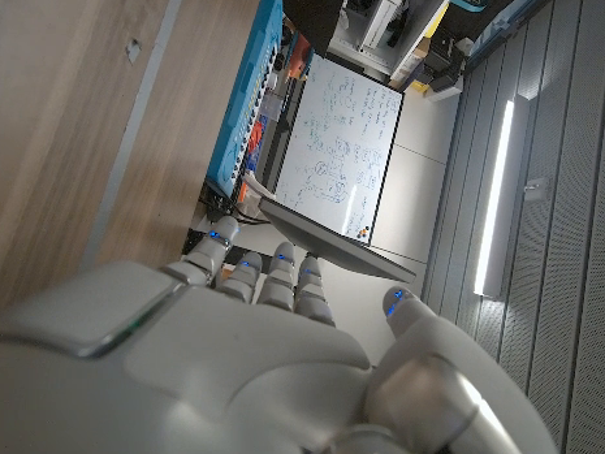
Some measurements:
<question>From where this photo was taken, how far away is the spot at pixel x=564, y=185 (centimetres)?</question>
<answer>Roughly 139.6cm from the viewpoint.</answer>
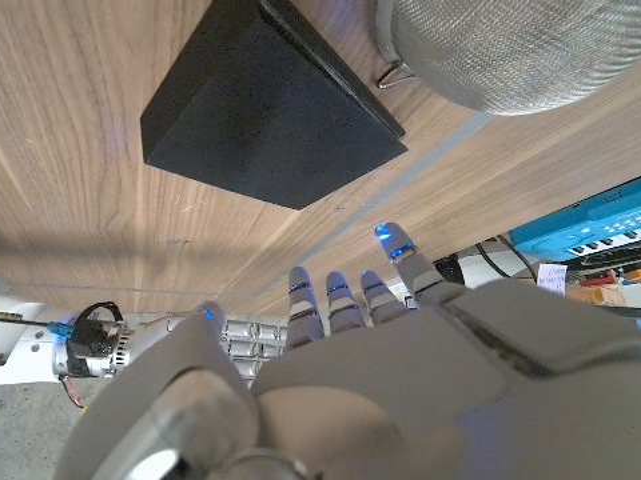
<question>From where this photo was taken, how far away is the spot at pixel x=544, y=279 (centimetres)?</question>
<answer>Roughly 54.2cm from the viewpoint.</answer>
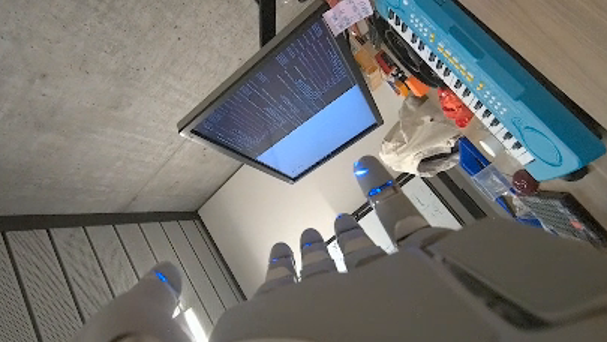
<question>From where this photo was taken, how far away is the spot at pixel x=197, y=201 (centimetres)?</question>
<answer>Roughly 246.0cm from the viewpoint.</answer>
